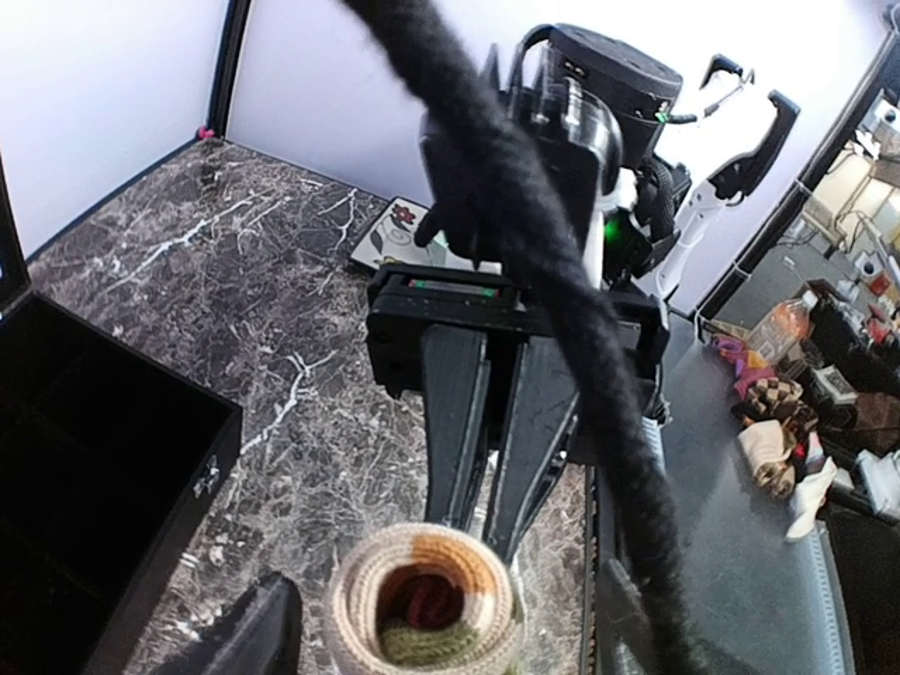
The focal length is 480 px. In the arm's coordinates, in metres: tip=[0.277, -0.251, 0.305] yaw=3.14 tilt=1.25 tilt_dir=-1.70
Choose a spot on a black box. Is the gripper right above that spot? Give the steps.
Black box: pixel (120, 450)
Spot straight below the gripper: (450, 595)
Error right in the picture ≈ -0.170 m
Error up in the picture ≈ 0.134 m
Picture right, in the arm's axes = (cos(yaw), sin(yaw)) = (cos(3.14), sin(3.14)) = (-1.000, 0.002)
Picture up, in the arm's axes = (-sin(yaw), cos(yaw)) = (-0.002, -1.000)
Move = error right · picture right + error up · picture up = -0.170 · (-1.000, 0.002) + 0.134 · (-0.002, -1.000) = (0.170, -0.134) m
New position = tip + move = (0.277, -0.251) + (0.170, -0.134) = (0.447, -0.385) m
Length of the move = √(0.170² + (-0.134)²) = 0.216 m
Lined up (within 0.02 m)? 0.216 ≥ 0.02, so no
